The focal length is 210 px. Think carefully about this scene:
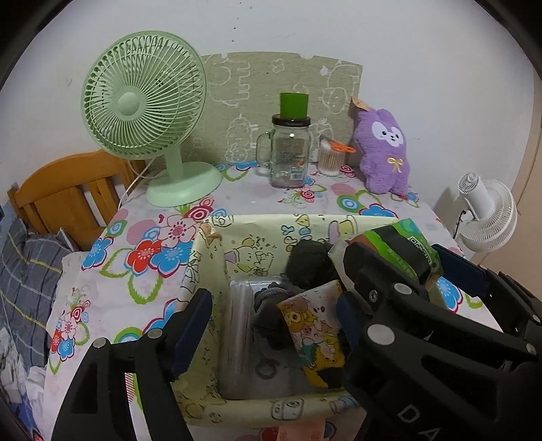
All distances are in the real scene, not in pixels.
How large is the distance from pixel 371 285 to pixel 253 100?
1.545 feet

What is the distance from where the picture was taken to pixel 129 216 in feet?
1.107

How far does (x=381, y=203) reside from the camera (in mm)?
384

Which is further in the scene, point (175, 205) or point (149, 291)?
point (175, 205)

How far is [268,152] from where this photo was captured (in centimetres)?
47.4

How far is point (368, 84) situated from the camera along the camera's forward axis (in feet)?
1.205

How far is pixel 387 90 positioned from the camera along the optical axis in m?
0.374

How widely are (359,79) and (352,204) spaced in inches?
12.57

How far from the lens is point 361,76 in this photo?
0.356 metres

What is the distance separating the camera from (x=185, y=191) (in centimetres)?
36.9

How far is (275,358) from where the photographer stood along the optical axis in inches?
6.69

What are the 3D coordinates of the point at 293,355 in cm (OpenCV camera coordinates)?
(1.9, 11.1, 17.3)

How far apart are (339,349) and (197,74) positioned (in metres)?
0.340

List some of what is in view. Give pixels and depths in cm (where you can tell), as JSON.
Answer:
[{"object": "white fan", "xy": [488, 210]}, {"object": "wooden headboard", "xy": [68, 193]}, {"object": "green tissue pack", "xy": [400, 244], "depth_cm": 11.0}, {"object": "cotton-swab tub", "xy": [330, 157], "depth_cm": 42.7}, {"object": "green cap", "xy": [294, 106], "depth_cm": 30.6}, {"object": "yellow cartoon tissue pack", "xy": [312, 325], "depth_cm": 13.3}]

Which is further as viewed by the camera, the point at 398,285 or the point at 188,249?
the point at 188,249

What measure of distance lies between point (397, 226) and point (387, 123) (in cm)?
41.4

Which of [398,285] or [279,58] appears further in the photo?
[279,58]

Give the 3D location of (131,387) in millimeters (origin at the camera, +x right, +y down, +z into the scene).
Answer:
(-144, 153, 133)
